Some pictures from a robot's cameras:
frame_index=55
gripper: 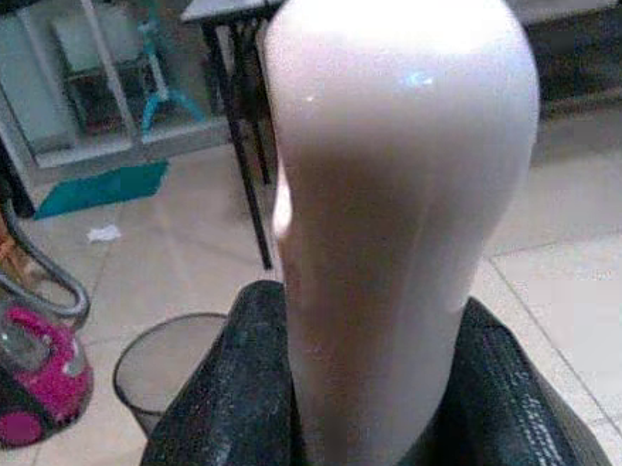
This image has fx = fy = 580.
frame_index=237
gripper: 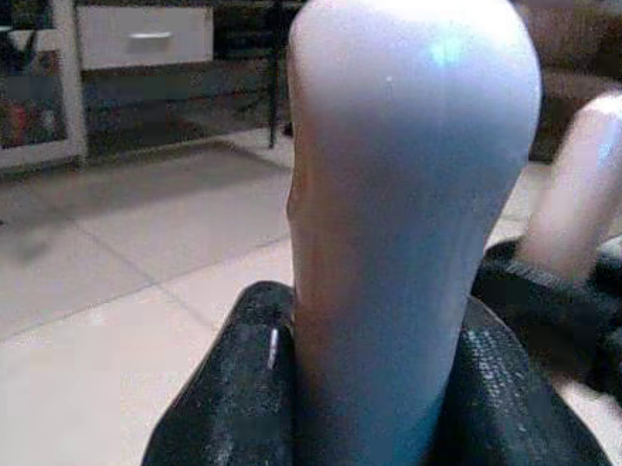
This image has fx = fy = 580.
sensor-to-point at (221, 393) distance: 6.5 centimetres
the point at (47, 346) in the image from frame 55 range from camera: 112.5 centimetres
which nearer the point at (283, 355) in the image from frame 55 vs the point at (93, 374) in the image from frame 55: the point at (283, 355) in the image from frame 55
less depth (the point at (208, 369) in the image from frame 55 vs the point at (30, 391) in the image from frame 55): the point at (208, 369) in the image from frame 55
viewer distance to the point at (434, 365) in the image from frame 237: 6.4 centimetres
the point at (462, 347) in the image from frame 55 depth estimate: 6.7 centimetres
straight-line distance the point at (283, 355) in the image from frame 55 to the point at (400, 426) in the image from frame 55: 1.5 centimetres
